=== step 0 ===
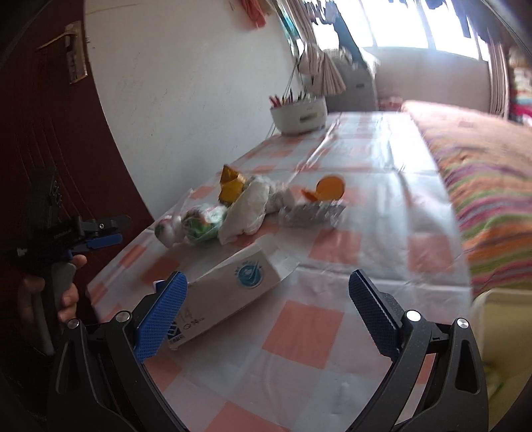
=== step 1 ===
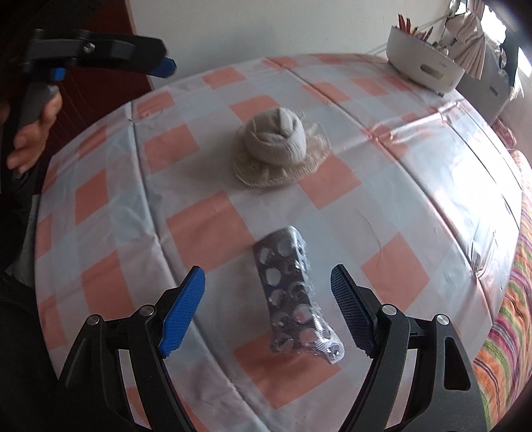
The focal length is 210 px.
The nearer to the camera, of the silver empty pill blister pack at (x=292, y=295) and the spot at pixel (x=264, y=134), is the silver empty pill blister pack at (x=292, y=295).
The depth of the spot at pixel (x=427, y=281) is 133 millimetres.
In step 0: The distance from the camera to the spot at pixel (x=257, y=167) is 507 millimetres.
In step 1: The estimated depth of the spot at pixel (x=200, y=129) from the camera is 199 millimetres.
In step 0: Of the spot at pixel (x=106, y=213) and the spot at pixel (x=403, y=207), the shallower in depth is the spot at pixel (x=403, y=207).
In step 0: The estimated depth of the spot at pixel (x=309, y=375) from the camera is 117 millimetres.
